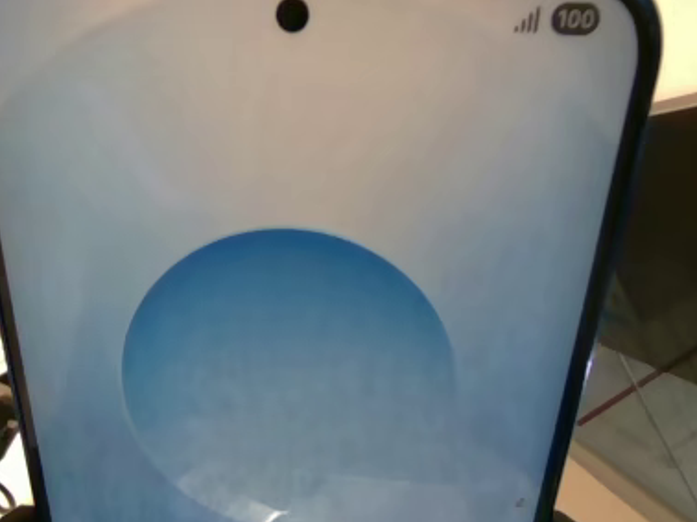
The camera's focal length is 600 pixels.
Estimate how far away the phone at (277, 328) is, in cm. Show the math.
Real span ≈ 8.1 cm
Edges: (4, 328), (594, 328)
Span in the image = 594 − 4 = 590 px
Distance = focal length × real span ÷ span in the image = 600 × 8.1 ÷ 590 = 8.2 cm
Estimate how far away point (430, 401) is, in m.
0.085
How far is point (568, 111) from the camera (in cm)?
7.2
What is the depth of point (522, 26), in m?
0.069
